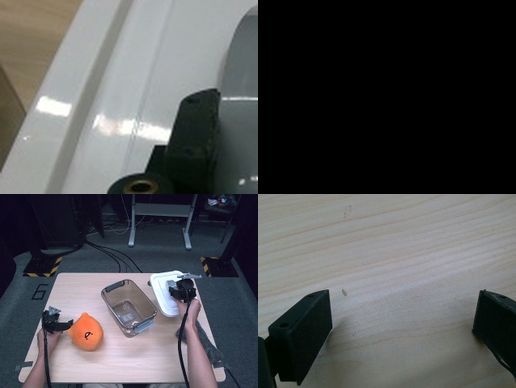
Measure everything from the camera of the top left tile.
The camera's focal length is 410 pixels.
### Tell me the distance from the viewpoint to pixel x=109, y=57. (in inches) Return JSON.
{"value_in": 6.2}

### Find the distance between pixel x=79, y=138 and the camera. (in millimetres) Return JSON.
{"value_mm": 130}

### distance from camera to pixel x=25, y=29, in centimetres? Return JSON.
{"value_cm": 38.3}

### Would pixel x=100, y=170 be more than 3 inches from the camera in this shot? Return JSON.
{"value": true}

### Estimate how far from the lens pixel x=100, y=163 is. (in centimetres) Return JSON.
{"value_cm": 11.9}

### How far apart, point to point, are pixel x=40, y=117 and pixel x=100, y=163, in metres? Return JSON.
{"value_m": 0.025}

